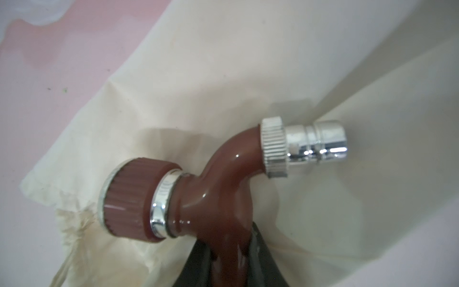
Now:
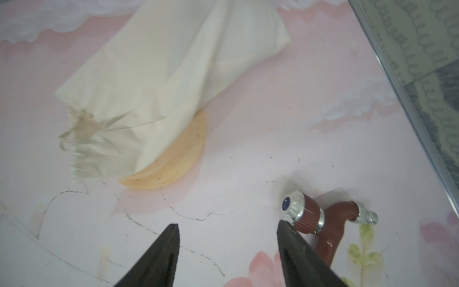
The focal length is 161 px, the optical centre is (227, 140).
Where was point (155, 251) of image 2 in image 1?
on the gripper
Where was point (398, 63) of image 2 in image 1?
out of view
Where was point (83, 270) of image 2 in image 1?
out of view
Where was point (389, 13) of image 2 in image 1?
out of view
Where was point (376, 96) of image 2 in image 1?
out of view
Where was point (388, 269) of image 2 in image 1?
out of view
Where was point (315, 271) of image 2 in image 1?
on the gripper
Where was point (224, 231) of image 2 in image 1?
out of view
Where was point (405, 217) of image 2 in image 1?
out of view
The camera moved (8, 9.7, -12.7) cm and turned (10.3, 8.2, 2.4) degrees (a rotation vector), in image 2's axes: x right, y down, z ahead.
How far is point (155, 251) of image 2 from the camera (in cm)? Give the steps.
Same point in image 1: it moves with the camera, so can't triangulate
Depth: about 7.2 cm
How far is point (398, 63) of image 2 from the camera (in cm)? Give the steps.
Same point in image 1: out of view, so can't triangulate
Depth: about 28.5 cm
